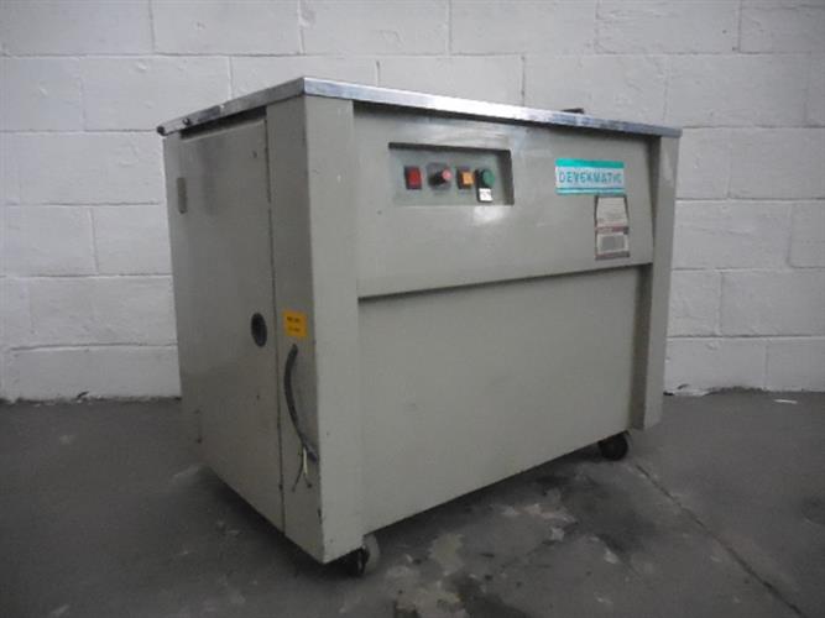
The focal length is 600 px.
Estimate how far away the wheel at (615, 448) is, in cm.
140.1
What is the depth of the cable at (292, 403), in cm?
83.5
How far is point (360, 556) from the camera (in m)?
0.95
